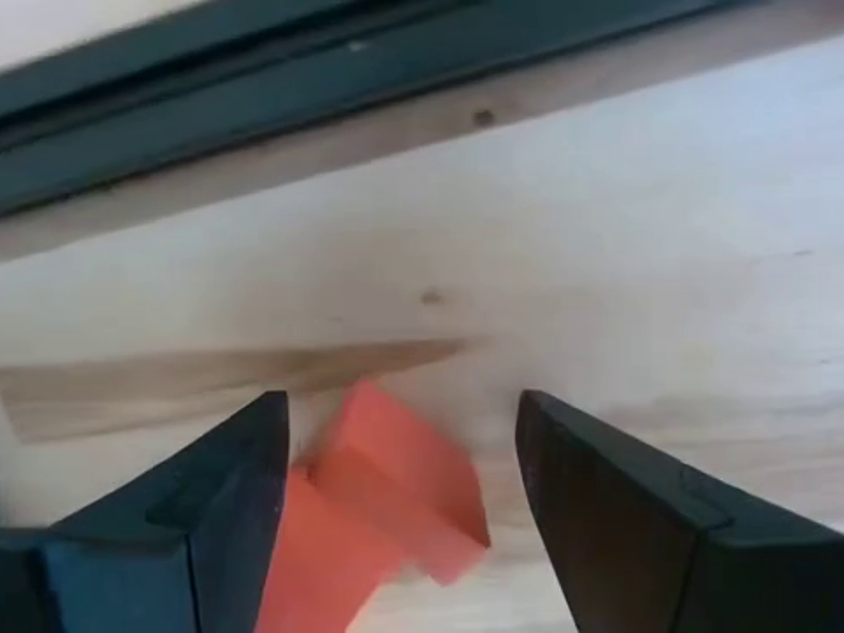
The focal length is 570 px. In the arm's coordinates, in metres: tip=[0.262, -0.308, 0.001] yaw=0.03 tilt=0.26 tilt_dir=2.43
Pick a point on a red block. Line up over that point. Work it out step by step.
Red block: at (368, 503)
Spot straight below the gripper: (407, 417)
Gap right in the picture ≈ -0.006 m
Gap up in the picture ≈ -0.012 m
Picture right, in the arm's axes = (cos(yaw), sin(yaw)) = (cos(0.03), sin(0.03)) = (1.000, 0.030)
Picture up, in the arm's axes = (-sin(yaw), cos(yaw)) = (-0.030, 1.000)
Move = gap right · picture right + gap up · picture up = -0.006 · (1.000, 0.030) + (-0.012) · (-0.030, 1.000) = (-0.006, -0.012) m
Goal = tip + move = (0.262, -0.308) + (-0.006, -0.012) = (0.256, -0.320) m
Length of the move = √((-0.006)² + (-0.012)²) = 0.013 m
Lined up to begin with (within 0.02 m)? 0.013 < 0.02, so yes
